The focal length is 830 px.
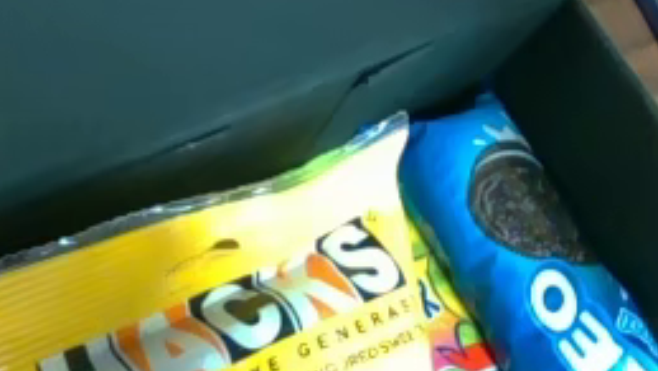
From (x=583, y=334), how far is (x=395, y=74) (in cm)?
9.3

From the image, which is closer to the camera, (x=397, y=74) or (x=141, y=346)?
(x=141, y=346)

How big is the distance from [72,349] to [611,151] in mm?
175

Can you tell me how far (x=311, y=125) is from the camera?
23.6 centimetres

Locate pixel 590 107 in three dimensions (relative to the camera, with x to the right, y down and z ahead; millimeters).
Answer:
(75, -23, 268)

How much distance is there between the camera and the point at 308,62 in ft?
0.72

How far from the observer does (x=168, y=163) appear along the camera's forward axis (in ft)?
0.67

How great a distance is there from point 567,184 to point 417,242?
0.05m

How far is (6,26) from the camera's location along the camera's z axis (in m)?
0.22

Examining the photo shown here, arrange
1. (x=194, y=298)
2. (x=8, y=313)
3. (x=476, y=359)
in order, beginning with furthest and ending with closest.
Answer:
(x=476, y=359) > (x=194, y=298) > (x=8, y=313)

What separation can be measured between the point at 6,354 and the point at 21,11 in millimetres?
112

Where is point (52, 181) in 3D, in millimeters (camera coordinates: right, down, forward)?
(-63, -1, 181)

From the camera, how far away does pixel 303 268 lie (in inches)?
7.50

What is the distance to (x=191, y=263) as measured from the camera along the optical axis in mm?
177

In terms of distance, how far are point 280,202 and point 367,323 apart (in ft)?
0.11

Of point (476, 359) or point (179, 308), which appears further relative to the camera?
point (476, 359)

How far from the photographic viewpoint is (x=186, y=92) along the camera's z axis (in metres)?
0.21

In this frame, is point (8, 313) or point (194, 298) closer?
point (8, 313)

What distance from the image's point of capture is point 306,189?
19.1cm

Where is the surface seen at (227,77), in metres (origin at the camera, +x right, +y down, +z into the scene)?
(-0.027, -0.028, 0.213)

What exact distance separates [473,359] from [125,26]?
145 millimetres

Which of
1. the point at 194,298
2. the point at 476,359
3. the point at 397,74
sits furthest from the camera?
the point at 476,359

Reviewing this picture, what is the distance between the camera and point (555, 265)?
261mm
